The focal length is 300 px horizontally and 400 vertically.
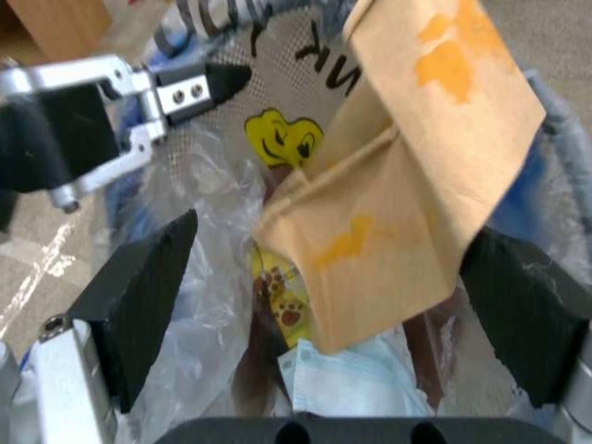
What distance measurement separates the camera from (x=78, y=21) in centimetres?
108.7

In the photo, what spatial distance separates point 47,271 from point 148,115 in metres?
0.724

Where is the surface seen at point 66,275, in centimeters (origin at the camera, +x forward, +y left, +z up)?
(65.7, 50.3, -8.6)

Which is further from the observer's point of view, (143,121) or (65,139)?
(143,121)

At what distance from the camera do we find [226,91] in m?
0.173

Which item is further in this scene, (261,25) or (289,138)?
(289,138)

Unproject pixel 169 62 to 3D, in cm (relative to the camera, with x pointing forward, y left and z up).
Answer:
(15.6, 6.6, 6.2)

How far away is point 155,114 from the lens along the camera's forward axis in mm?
140

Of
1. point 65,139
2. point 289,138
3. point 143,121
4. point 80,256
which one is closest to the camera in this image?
point 65,139

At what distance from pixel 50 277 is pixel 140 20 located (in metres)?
0.856

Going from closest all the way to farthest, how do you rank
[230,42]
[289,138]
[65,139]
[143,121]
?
[65,139], [143,121], [230,42], [289,138]

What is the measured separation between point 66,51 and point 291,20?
1.234m

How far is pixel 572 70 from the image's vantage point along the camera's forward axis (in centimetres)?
69.4

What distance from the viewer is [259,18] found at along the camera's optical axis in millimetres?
176

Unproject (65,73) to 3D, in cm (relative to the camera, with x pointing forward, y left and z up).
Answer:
(11.2, 8.6, 4.1)

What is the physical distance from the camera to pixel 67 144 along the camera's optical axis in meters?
0.110

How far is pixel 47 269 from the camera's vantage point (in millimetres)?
668

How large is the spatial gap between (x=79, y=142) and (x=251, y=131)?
0.120 metres

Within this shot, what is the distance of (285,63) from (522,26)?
0.895 meters

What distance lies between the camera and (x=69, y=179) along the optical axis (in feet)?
0.365

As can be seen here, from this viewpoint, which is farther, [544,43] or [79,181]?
[544,43]

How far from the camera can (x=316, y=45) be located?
198 mm
